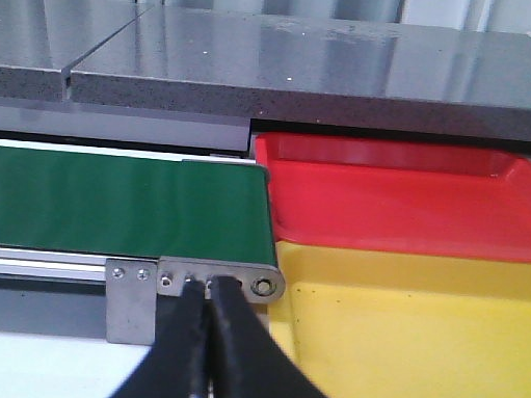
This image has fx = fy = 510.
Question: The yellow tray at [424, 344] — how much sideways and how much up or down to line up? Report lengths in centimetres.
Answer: 14.7 right / 16.5 down

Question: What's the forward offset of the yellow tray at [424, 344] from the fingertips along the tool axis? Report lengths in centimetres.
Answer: 20.1

